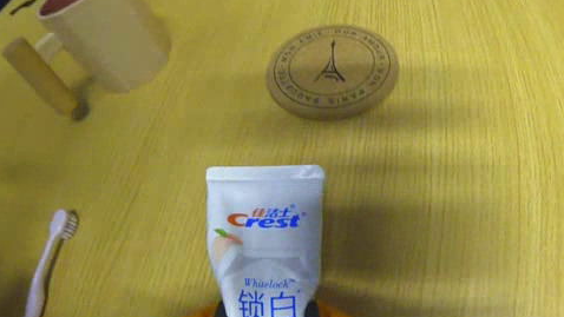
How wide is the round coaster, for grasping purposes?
9.7 cm
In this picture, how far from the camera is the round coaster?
26.6 cm
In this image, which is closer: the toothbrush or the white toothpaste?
The white toothpaste
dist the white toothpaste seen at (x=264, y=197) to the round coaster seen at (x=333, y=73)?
16.0 cm
